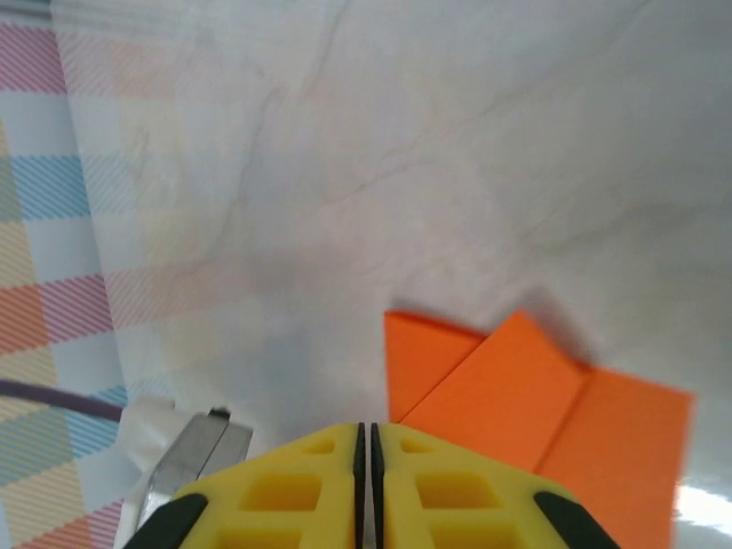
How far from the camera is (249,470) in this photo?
69 mm

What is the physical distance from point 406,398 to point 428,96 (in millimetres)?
105

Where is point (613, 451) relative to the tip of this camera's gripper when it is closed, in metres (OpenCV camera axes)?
(0.062, 0.009, 0.018)

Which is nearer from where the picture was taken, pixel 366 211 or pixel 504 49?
pixel 504 49

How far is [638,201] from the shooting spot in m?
0.097

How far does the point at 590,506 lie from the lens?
0.118m

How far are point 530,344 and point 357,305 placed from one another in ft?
0.251

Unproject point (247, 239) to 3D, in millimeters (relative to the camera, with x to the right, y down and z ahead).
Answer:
(-62, -20, 249)

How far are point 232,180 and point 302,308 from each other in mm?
88

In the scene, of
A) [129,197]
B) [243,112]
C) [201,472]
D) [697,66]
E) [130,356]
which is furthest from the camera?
[130,356]

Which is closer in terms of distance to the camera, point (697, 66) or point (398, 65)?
point (697, 66)

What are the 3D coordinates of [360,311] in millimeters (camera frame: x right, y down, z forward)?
(0, 14, 181)

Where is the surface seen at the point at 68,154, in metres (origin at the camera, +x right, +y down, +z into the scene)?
(-0.410, -0.170, 0.623)

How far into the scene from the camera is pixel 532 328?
0.400ft

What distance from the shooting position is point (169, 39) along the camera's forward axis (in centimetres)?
28.1

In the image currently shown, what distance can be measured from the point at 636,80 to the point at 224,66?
0.202 m

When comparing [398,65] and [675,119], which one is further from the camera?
[398,65]

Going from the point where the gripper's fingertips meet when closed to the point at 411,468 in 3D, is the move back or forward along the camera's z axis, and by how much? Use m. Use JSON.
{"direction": "back", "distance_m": 0.024}

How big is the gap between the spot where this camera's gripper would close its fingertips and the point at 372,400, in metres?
0.095

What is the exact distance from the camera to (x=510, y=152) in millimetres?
118

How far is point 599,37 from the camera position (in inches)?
3.82

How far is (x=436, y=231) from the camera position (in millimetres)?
143

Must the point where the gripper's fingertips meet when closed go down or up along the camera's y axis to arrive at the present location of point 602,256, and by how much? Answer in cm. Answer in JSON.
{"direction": "up", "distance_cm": 4.0}

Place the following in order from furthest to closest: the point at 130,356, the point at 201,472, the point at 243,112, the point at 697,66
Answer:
the point at 130,356 → the point at 243,112 → the point at 201,472 → the point at 697,66

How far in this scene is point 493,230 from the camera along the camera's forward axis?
0.416ft

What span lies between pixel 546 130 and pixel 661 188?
0.097 feet

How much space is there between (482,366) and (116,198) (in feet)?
1.535
